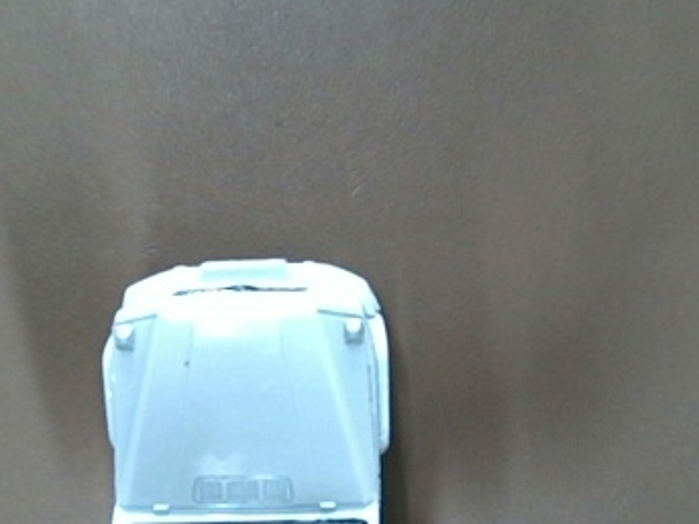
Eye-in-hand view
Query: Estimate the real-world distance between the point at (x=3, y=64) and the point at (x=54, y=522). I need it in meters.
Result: 0.093 m
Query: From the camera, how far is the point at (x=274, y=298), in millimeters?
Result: 137 mm
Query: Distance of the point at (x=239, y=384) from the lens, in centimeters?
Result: 13.5 cm
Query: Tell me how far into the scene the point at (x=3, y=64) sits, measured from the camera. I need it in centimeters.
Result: 15.0 cm
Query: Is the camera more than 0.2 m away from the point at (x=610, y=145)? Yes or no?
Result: No
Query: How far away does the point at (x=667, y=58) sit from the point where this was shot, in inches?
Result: 6.0 in
